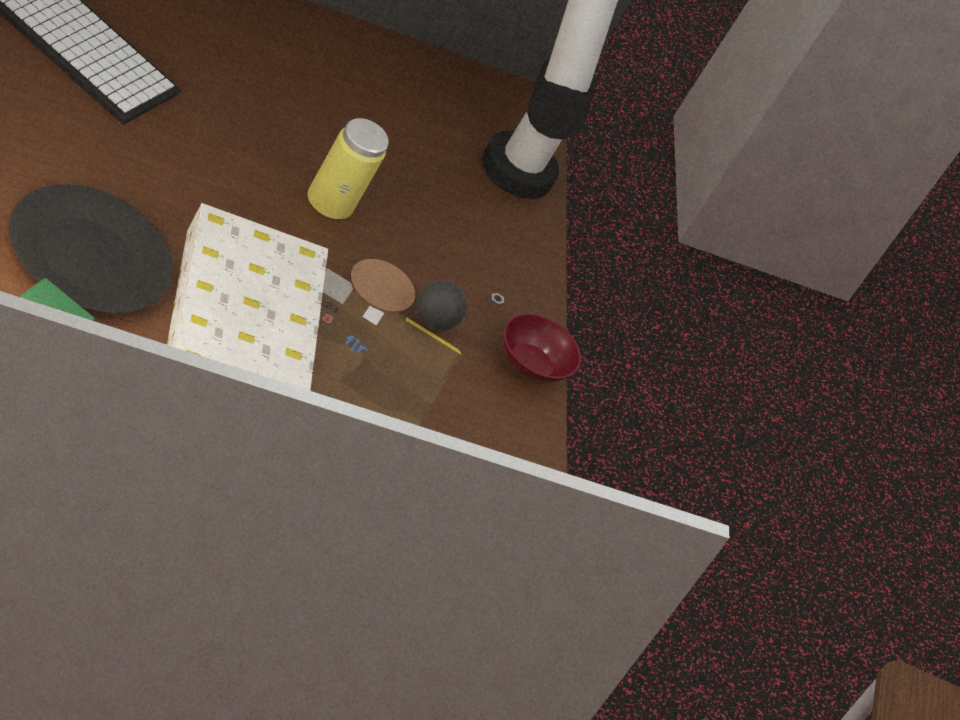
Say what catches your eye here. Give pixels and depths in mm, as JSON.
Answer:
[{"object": "ball", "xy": [441, 305], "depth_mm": 4378}, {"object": "box", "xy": [249, 297], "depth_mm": 4223}]

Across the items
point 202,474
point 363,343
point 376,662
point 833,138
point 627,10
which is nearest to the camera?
point 202,474

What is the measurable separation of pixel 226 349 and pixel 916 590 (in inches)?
75.11

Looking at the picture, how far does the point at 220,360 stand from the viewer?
4.119m

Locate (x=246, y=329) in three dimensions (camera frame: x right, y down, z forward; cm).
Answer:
(-31.4, -4.1, 417.9)

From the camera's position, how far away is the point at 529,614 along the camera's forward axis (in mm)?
3847

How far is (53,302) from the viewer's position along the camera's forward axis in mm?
4086

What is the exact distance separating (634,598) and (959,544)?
6.736 feet

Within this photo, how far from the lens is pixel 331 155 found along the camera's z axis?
443.6 centimetres

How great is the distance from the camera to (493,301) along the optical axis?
14.801 feet

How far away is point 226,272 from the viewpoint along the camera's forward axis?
13.899ft

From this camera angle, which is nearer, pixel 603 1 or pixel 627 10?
pixel 603 1

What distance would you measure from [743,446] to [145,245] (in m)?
1.718

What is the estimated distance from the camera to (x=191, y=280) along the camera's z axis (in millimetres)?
4197

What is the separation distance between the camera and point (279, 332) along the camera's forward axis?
4202 millimetres

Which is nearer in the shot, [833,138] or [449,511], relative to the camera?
[449,511]

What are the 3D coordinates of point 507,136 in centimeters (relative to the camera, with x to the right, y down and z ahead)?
(4.2, -34.0, 473.7)

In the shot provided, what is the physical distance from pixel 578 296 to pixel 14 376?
7.586 feet
